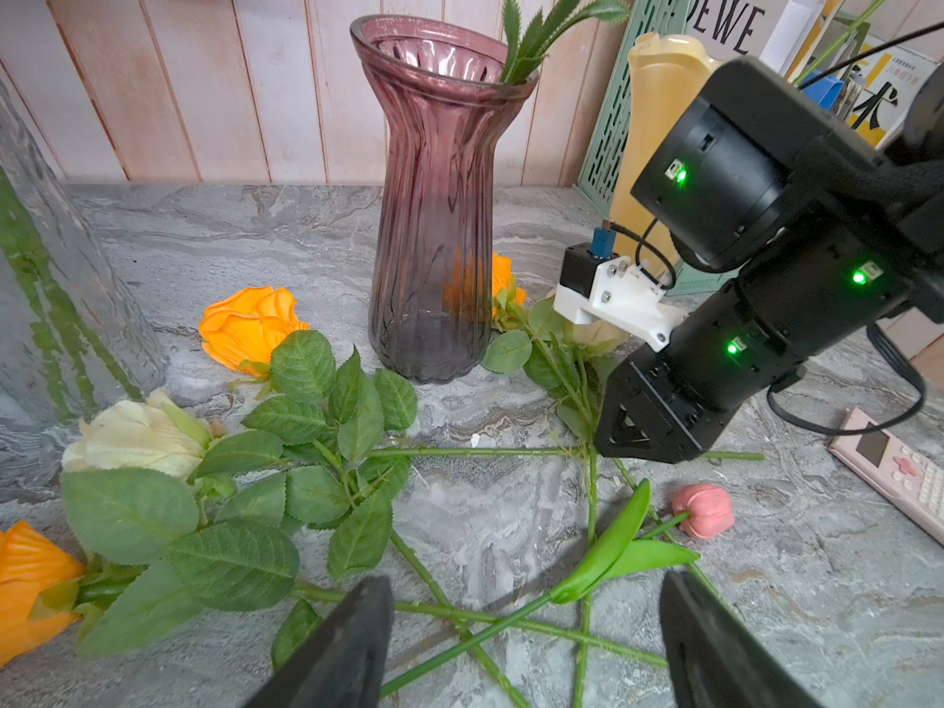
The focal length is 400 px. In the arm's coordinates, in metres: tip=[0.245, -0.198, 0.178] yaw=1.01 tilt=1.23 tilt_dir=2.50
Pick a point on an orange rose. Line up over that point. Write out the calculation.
Orange rose: pixel (248, 325)
Spot straight below the gripper: (458, 683)
Error right in the image ≈ -0.166 m
Error up in the image ≈ 0.173 m
Image right, in the arm's axes = (cos(yaw), sin(yaw)) = (cos(1.01), sin(1.01)) = (0.532, 0.847)
Image up, in the arm's axes = (-sin(yaw), cos(yaw)) = (-0.847, 0.532)
Move = error right * image right + error up * image up = -0.166 * (0.532, 0.847) + 0.173 * (-0.847, 0.532) = (-0.235, -0.049) m
Goal = tip + move = (0.245, -0.198) + (-0.235, -0.049) = (0.010, -0.247) m
Length of the move = sqrt((-0.235)^2 + (-0.049)^2) = 0.240 m
Lined up to begin with (within 0.02 m)? 0.240 >= 0.02, so no
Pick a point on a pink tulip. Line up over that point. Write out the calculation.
Pink tulip: pixel (702, 511)
Spot straight below the gripper: (458, 683)
Error right in the image ≈ 0.163 m
Error up in the image ≈ 0.093 m
Image right, in the arm's axes = (cos(yaw), sin(yaw)) = (cos(1.01), sin(1.01)) = (0.532, 0.847)
Image up, in the arm's axes = (-sin(yaw), cos(yaw)) = (-0.847, 0.532)
Move = error right * image right + error up * image up = 0.163 * (0.532, 0.847) + 0.093 * (-0.847, 0.532) = (0.008, 0.188) m
Goal = tip + move = (0.245, -0.198) + (0.008, 0.188) = (0.253, -0.010) m
Length of the move = sqrt(0.008^2 + 0.188^2) = 0.188 m
Lined up to begin with (within 0.02 m)? 0.188 >= 0.02, so no
